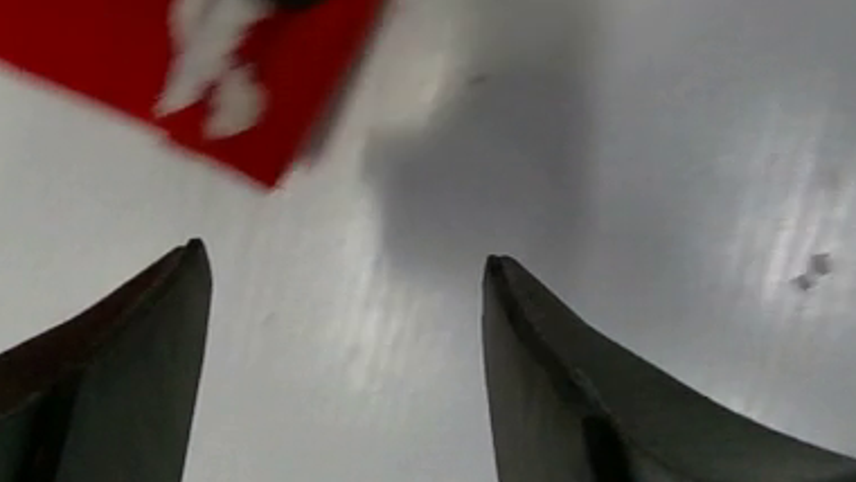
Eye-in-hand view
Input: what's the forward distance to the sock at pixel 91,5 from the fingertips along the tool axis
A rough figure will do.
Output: 8 centimeters
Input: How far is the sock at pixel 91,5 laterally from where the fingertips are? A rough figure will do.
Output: left: 6 centimeters
